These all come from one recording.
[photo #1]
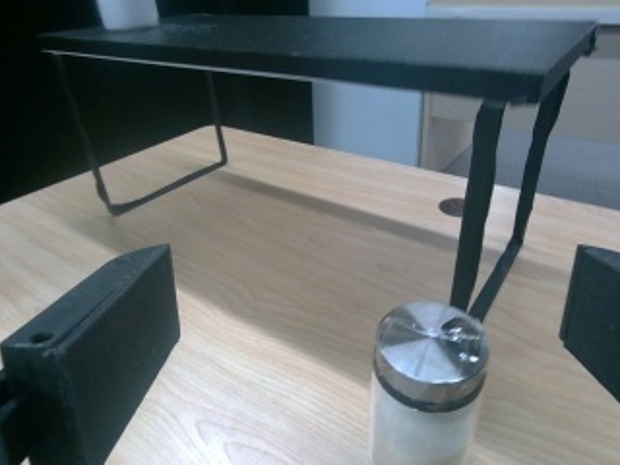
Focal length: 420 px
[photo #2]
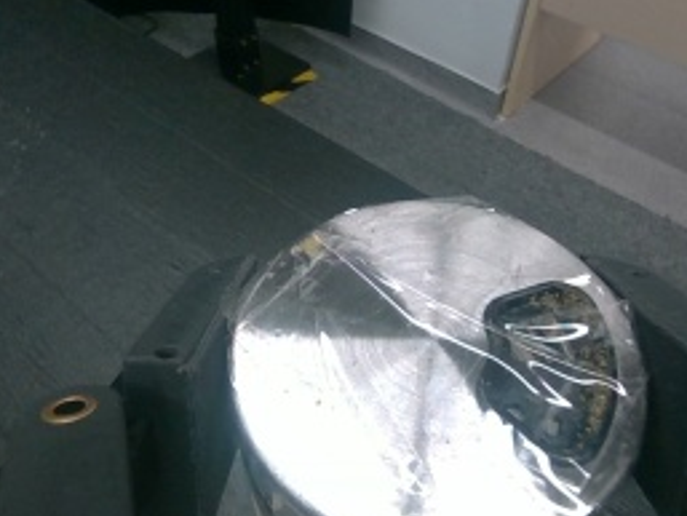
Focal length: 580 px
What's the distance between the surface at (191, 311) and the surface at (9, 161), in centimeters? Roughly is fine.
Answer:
61
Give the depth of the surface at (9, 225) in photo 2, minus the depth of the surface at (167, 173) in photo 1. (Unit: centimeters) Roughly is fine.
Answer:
-29
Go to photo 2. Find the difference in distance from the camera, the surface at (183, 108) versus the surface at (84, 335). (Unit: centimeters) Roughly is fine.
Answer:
20
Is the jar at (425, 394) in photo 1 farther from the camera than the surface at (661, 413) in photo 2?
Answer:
Yes
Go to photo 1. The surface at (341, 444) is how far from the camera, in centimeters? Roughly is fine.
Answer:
34
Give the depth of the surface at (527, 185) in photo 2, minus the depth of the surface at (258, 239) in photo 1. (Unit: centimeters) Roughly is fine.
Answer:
98
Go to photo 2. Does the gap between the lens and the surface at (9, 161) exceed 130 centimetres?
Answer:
No
